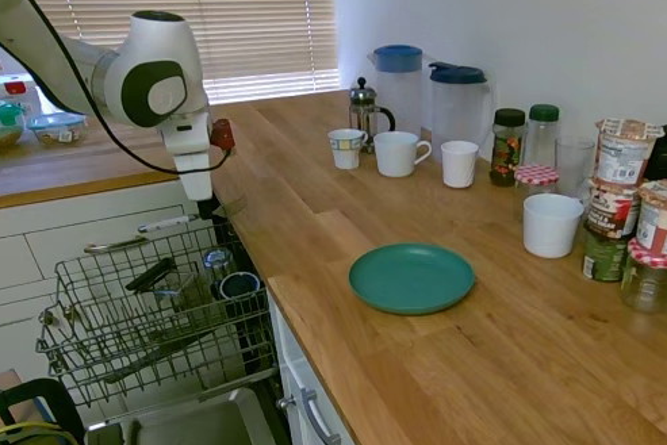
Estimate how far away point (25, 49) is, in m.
0.655
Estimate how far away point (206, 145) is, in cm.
80.5
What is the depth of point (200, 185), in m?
0.829
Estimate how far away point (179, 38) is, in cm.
74.4
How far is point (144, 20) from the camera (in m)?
0.716
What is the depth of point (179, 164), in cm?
80.2
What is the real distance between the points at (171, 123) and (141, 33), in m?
0.132
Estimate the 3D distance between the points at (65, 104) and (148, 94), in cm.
13.3
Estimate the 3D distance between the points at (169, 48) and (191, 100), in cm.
8.3
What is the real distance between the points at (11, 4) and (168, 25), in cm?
22.1
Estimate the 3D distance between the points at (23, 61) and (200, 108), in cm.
22.4
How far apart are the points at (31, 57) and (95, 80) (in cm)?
7.5
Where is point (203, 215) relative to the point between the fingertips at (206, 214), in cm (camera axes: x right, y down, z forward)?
-0.1, 0.4, -1.0
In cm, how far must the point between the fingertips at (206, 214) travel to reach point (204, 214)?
1.1
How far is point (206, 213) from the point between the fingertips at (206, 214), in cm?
1.4
